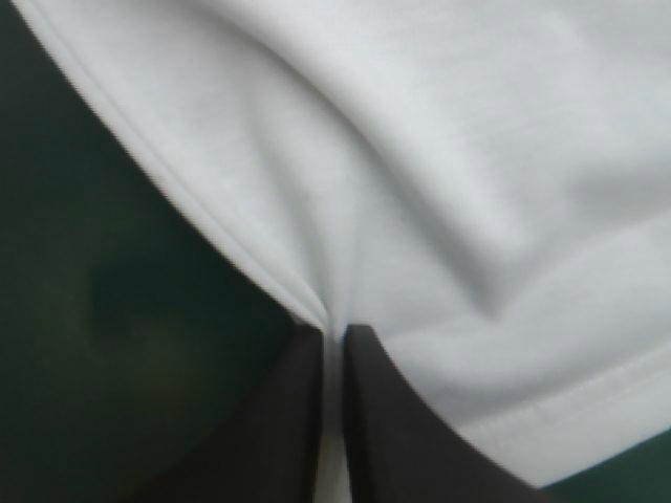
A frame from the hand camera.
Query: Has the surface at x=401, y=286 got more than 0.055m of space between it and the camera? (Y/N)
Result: Y
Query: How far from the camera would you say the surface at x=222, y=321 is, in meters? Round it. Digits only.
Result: 0.12
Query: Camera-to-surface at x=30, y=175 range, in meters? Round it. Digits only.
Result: 0.11
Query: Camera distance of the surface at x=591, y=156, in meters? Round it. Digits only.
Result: 0.11
